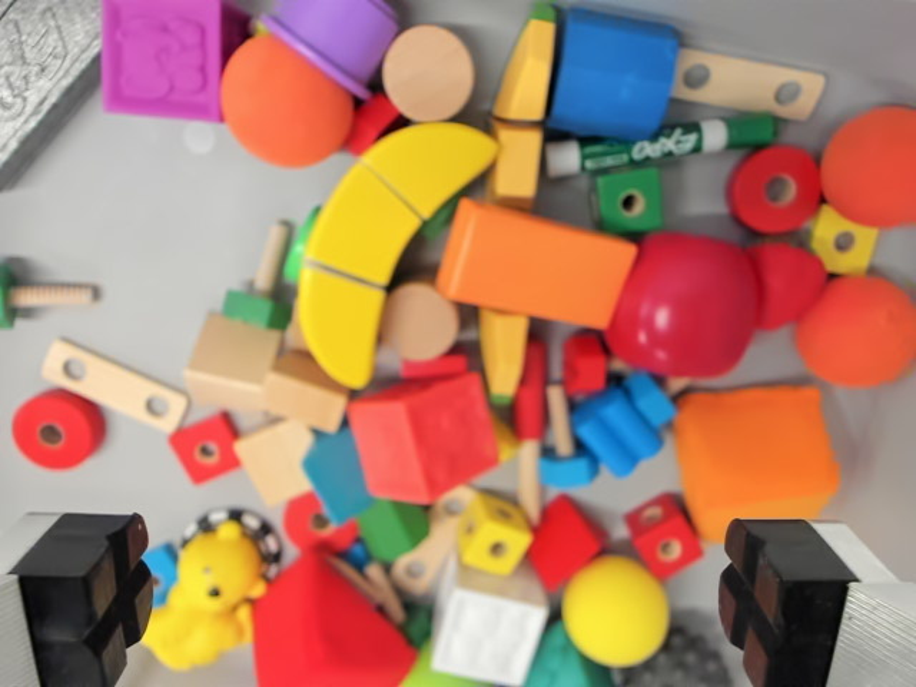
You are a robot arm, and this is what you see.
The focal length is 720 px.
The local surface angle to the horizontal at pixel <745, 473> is 40 deg.
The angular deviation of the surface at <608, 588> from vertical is 45 deg.
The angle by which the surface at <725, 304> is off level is 16 deg.
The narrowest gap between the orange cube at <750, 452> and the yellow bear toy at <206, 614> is 25.1 cm.
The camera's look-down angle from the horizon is 75 deg.
